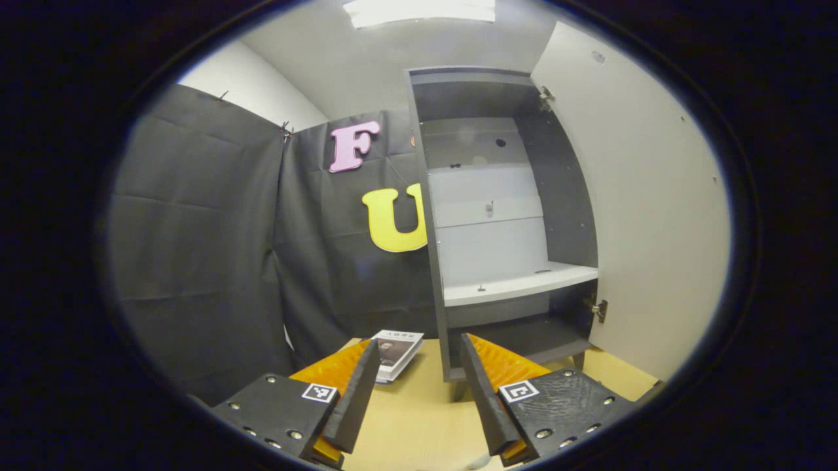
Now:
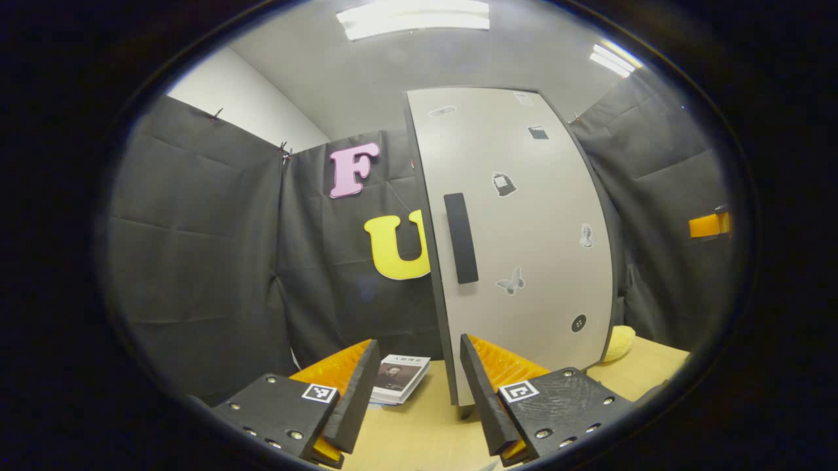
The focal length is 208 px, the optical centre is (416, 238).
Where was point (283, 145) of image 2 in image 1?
[284, 125]
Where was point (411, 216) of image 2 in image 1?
[409, 189]
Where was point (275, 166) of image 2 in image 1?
[277, 144]
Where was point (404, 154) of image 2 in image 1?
[404, 131]
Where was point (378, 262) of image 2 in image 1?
[375, 234]
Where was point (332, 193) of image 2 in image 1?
[332, 168]
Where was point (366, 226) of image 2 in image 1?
[364, 199]
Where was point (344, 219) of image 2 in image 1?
[342, 192]
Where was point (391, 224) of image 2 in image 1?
[388, 197]
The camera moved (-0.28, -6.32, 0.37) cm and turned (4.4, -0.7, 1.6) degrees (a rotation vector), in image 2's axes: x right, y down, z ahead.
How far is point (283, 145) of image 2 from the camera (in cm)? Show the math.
Same point in image 1: (284, 125)
Lens distortion: too large to triangulate
Depth: about 109.4 cm
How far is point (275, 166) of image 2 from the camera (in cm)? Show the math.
Same point in image 1: (277, 144)
Lens distortion: too large to triangulate
Depth: about 100.8 cm
